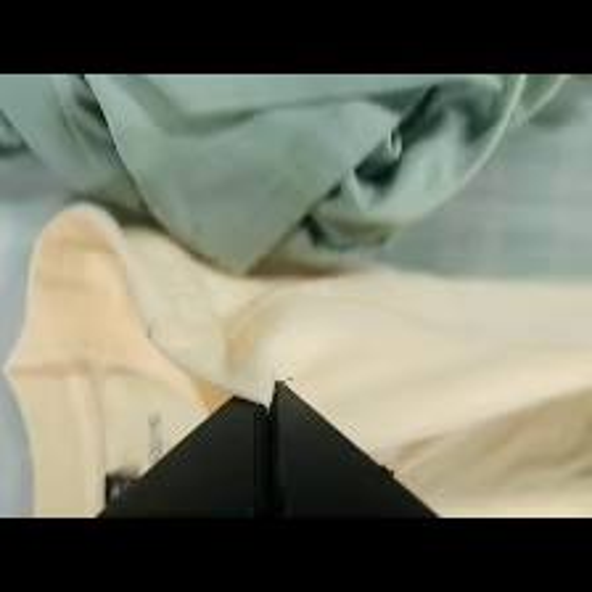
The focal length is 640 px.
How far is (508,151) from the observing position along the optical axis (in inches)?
14.10

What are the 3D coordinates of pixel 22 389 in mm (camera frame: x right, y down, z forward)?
(-111, 37, 278)

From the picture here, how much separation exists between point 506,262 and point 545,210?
0.04 metres

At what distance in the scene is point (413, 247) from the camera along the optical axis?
1.130ft

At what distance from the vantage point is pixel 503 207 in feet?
1.19

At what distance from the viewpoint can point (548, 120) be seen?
0.36 meters

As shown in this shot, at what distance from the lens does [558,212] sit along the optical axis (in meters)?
0.38

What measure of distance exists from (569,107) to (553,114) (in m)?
0.01

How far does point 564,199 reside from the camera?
374mm

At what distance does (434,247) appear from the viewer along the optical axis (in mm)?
349

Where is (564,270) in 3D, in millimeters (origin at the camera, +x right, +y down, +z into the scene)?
(173, -21, 379)

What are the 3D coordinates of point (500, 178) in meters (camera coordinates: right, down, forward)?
(0.127, -0.073, 0.359)

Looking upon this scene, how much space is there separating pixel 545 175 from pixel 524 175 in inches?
0.59

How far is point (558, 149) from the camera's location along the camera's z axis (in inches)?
14.52

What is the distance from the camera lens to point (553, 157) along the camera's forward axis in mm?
368
